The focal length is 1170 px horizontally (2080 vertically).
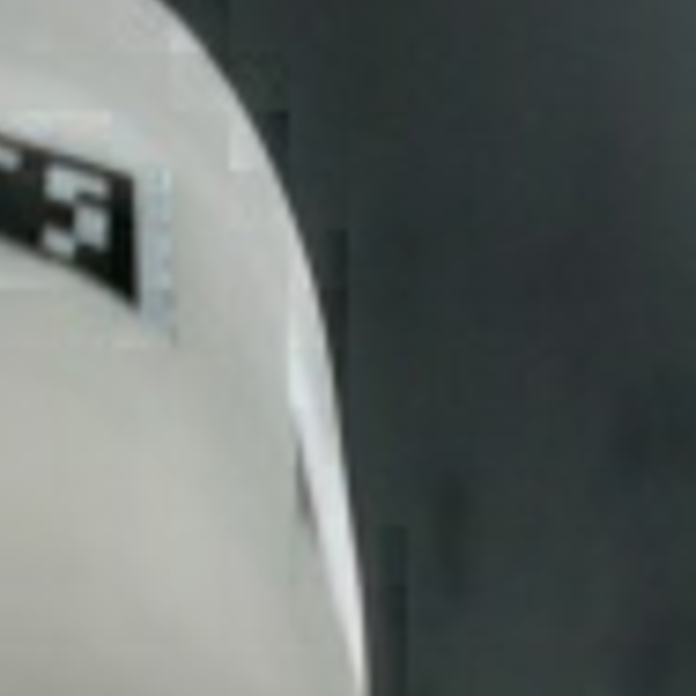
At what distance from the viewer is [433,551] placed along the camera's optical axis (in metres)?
0.237

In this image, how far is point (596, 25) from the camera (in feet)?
0.742

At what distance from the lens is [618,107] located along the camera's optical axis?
229 millimetres

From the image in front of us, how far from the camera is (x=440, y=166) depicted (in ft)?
0.743

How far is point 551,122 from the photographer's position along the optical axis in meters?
0.228

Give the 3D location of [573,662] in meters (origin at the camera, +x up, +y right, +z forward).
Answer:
(-0.037, 0.047, 0.243)

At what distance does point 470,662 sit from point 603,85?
0.230 feet

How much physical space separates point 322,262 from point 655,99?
66 mm

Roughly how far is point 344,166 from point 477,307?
3.1 centimetres

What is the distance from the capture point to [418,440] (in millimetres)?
233

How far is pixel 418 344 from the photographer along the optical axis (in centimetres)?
23.1

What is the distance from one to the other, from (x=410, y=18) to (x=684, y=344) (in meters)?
0.067

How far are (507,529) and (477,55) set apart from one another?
5.4 cm

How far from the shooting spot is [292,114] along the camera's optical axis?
0.728 feet

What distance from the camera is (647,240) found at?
23.3 cm

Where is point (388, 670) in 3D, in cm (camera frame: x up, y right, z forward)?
(-3.7, 0.8, 23.9)

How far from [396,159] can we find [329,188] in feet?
0.043

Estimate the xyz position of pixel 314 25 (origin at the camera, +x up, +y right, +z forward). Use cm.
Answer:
(3.4, -0.6, 22.0)
